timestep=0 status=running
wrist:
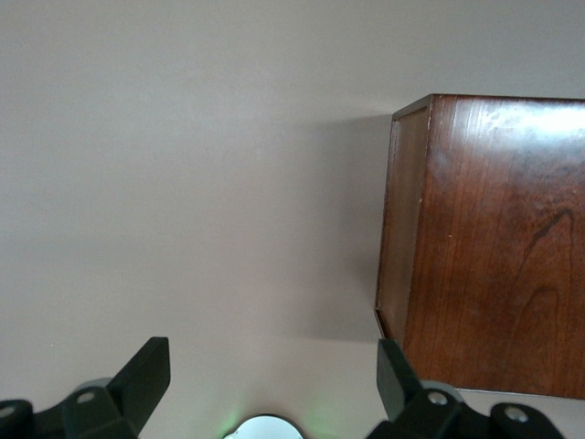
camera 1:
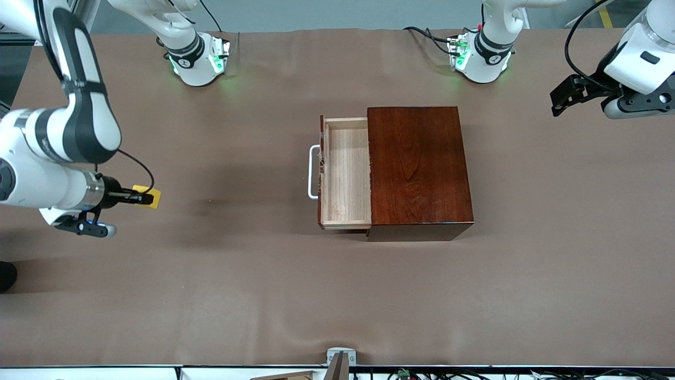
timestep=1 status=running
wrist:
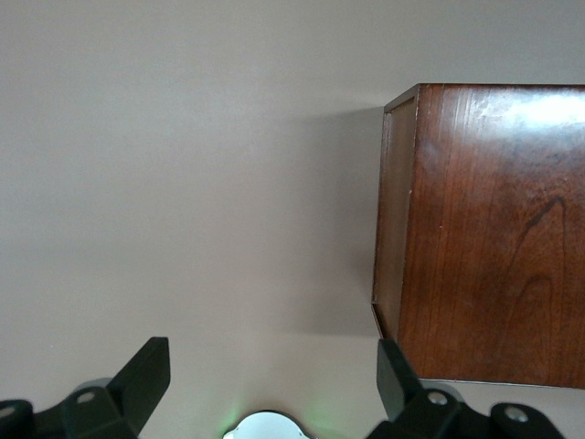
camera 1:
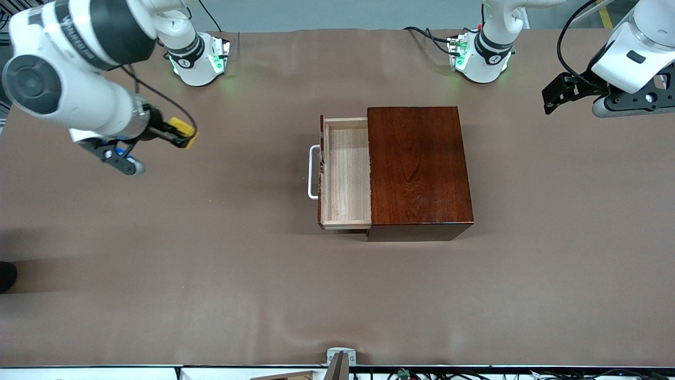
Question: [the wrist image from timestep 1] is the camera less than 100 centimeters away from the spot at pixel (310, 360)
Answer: Yes

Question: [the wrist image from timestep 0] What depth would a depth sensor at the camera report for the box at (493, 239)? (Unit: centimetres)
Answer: Maybe 39.0 centimeters.

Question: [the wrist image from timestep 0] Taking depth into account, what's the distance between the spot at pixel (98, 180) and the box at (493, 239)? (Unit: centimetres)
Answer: Best guess: 63.0 centimeters.

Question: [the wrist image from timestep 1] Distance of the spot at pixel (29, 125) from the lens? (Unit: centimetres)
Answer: About 62.1 centimeters.

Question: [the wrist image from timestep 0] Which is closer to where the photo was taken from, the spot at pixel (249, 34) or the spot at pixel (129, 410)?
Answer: The spot at pixel (129, 410) is nearer.

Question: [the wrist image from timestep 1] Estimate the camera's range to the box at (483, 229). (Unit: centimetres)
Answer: 38.7 centimeters or so.

